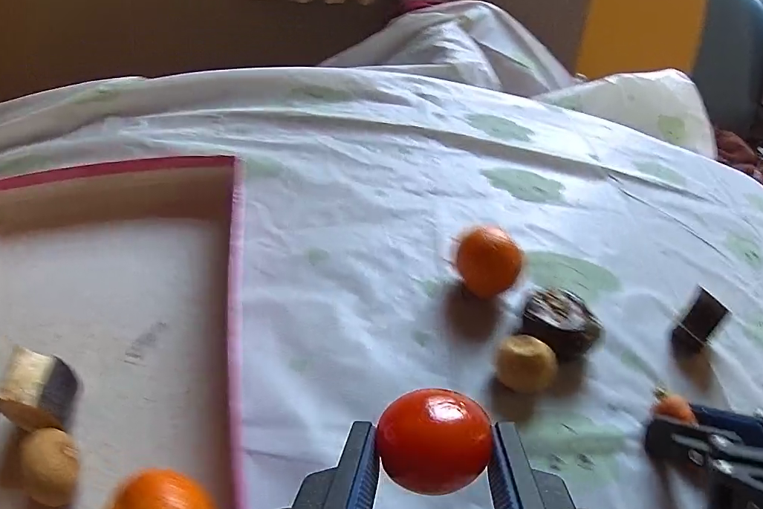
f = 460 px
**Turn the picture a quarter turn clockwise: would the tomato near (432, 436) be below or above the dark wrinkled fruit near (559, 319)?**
Above.

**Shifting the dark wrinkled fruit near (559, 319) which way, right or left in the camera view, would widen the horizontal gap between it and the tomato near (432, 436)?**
Right.

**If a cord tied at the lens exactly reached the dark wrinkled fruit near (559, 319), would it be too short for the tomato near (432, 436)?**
No.

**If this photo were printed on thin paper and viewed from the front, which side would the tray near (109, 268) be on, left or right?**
Left.

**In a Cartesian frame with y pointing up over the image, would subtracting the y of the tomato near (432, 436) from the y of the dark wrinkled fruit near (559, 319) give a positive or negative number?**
Positive.

